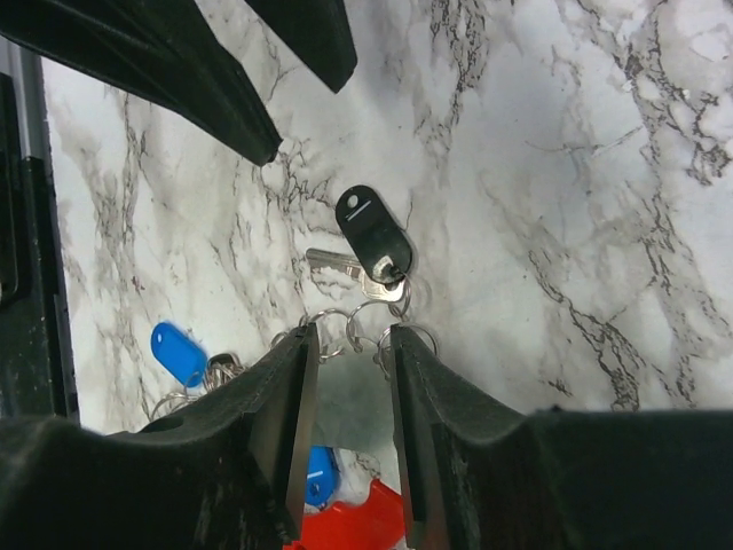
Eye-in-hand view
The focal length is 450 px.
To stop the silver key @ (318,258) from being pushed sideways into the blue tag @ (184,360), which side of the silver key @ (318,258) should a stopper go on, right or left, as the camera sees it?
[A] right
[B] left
[B] left
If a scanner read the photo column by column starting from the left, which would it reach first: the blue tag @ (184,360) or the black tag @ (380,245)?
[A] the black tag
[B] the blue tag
[B] the blue tag
